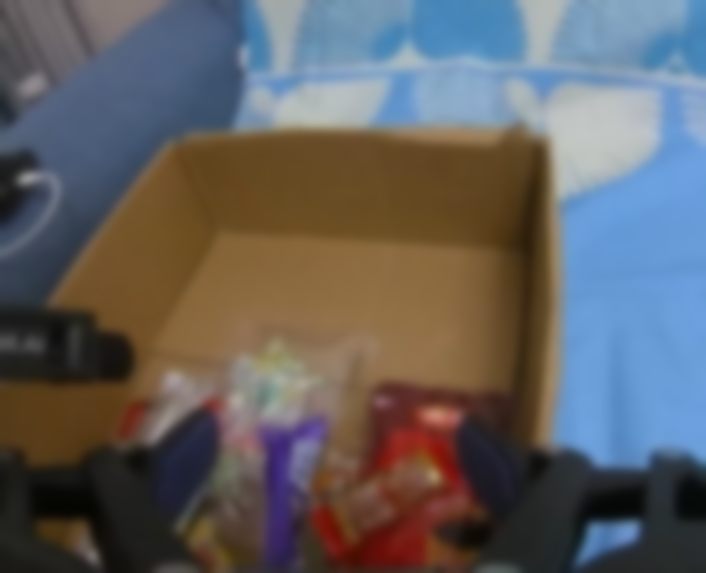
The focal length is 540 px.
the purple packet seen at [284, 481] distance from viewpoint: 27 centimeters
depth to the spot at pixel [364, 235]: 43 centimeters
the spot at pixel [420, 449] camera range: 26 centimeters
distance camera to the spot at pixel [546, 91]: 52 centimeters
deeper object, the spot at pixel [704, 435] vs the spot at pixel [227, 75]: The spot at pixel [227, 75]
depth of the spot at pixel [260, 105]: 61 centimeters
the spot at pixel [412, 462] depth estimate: 25 centimeters
